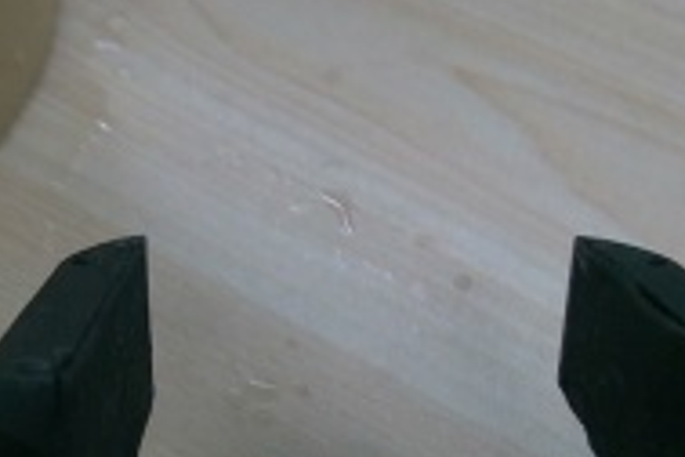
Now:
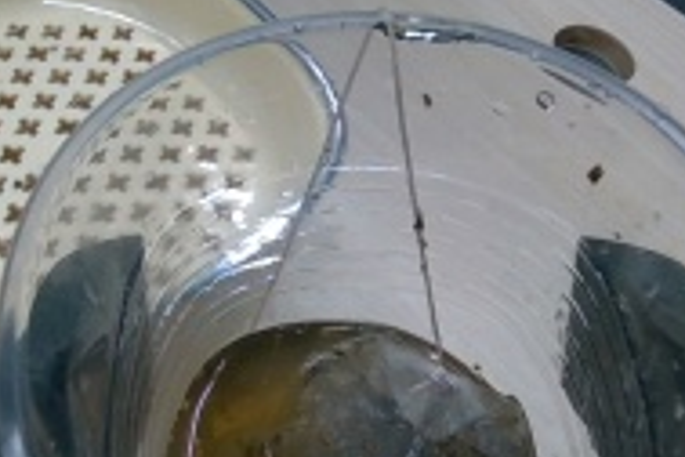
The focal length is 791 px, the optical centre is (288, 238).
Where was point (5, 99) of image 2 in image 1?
out of view
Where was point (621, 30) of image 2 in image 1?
out of view
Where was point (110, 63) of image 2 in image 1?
out of view
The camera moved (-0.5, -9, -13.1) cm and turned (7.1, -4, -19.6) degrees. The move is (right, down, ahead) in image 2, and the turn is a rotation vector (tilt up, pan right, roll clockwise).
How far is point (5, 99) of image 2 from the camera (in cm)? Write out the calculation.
In image 1: out of view, so can't triangulate
Estimated depth ~ 24.0 cm
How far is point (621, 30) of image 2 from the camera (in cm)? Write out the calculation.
In image 1: out of view, so can't triangulate
Estimated depth ~ 47.7 cm
